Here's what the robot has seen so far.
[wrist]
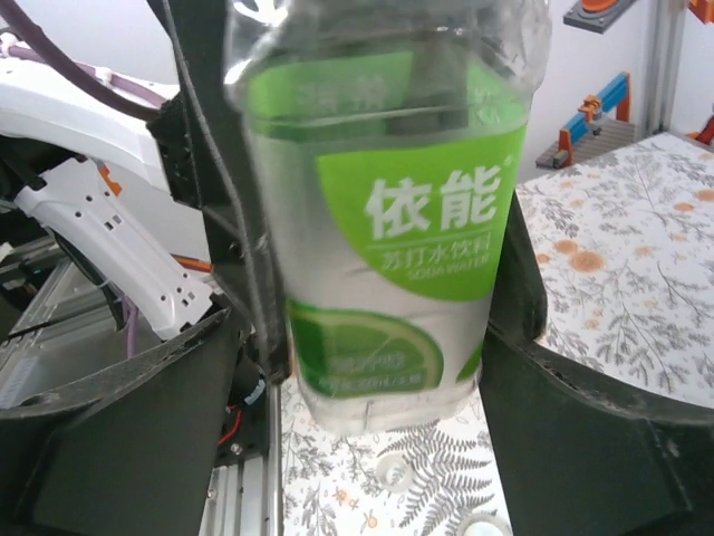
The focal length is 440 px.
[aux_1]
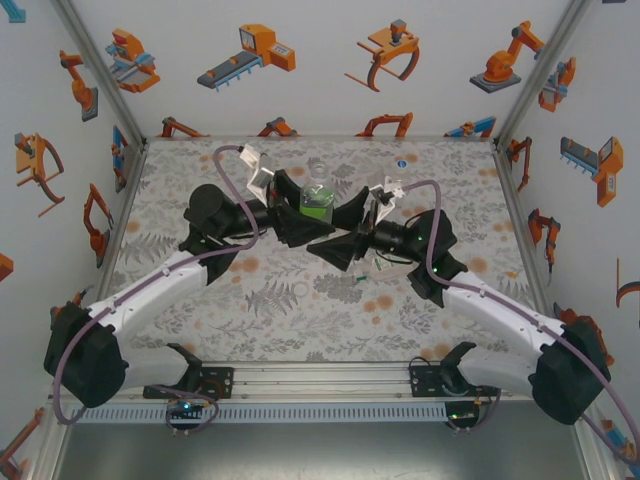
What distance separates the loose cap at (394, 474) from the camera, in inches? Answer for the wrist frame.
about 17.0 in
